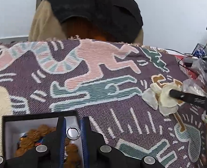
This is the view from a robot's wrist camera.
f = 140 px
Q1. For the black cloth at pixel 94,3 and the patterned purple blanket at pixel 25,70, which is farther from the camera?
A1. the black cloth

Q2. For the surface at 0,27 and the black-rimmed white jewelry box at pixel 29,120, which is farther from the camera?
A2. the surface at 0,27

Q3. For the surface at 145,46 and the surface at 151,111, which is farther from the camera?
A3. the surface at 145,46

